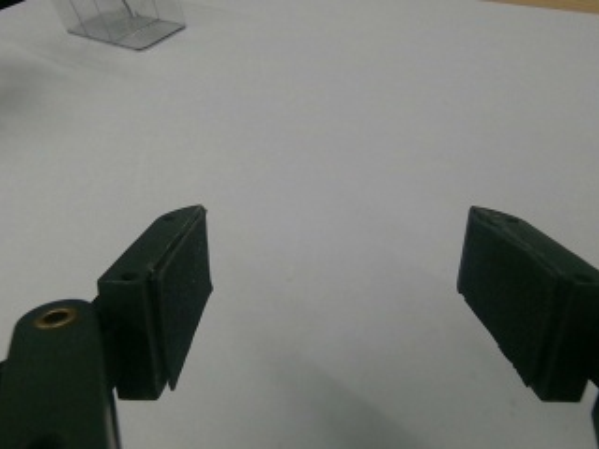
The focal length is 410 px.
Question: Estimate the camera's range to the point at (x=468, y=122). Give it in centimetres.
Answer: Approximately 23.6 cm

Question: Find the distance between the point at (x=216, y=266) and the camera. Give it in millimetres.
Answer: Approximately 184 mm

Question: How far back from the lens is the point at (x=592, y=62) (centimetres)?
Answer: Approximately 26.4 cm

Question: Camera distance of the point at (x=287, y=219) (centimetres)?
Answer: Approximately 20.0 cm

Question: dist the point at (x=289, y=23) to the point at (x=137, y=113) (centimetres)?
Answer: Approximately 16.7 cm

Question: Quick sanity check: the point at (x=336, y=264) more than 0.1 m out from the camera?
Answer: Yes

